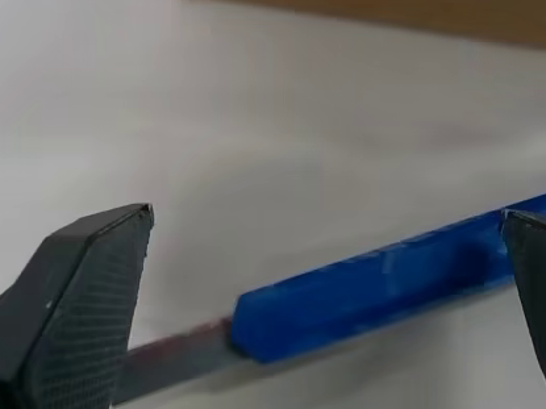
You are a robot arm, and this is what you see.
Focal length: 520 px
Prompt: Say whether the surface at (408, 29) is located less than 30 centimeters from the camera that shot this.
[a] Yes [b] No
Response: a

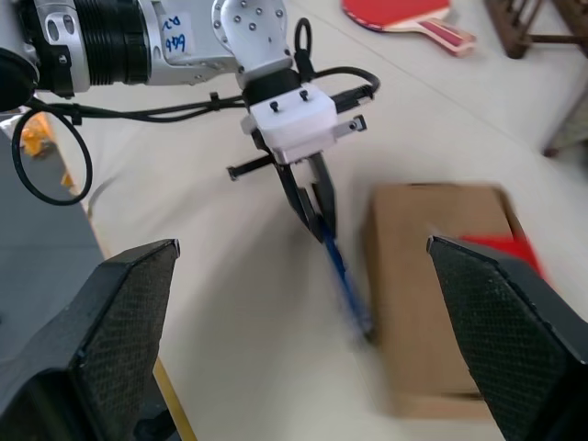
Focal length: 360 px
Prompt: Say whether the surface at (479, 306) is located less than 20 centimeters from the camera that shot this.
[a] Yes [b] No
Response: a

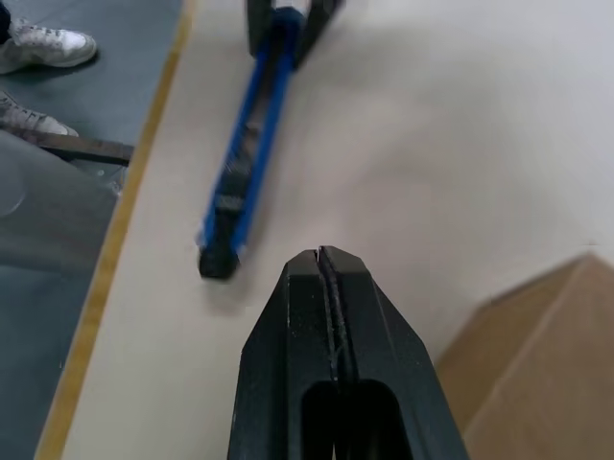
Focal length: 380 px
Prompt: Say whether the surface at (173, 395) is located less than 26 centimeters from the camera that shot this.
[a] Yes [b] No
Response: a

